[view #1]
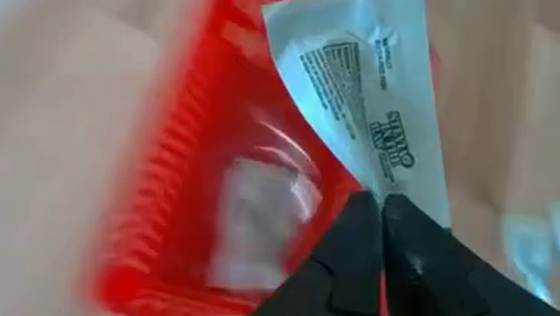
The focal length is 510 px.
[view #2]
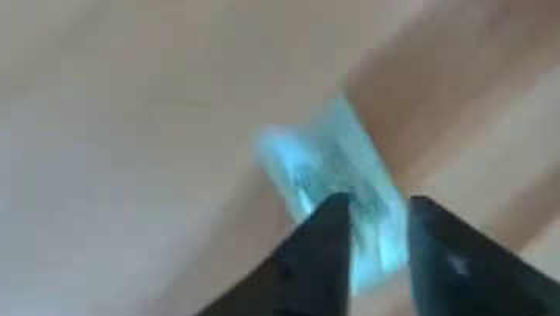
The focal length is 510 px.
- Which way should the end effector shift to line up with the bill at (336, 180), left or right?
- left
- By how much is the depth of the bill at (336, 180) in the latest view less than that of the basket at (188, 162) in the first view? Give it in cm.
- 6.8 cm
